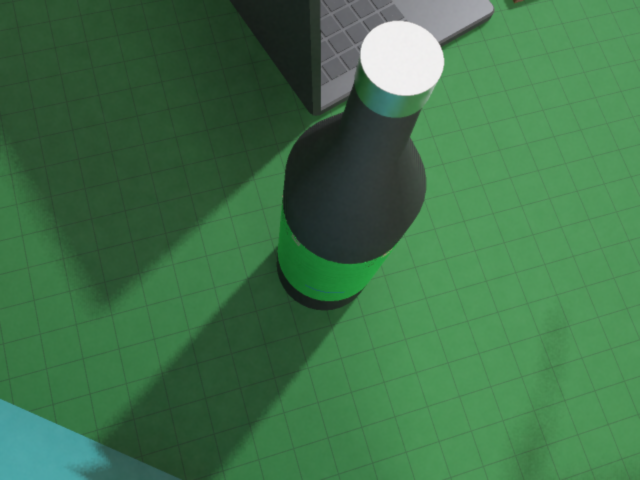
Measured from the camera, the point at x=351, y=79 sits behind the bottle located at x=358, y=173 by 10.4 inches.
Relative to the camera, the point at x=284, y=38 sits at a depth of 18.9 inches.
Looking at the point at x=263, y=257 and the point at x=61, y=441, the camera sits closer to the point at x=61, y=441.
The z-distance from the camera to the point at x=303, y=81 is 19.8 inches.
In camera coordinates, the point at x=46, y=260 has a depth of 19.5 inches.
From the lens, the point at x=597, y=400 is about 19.8 inches away.
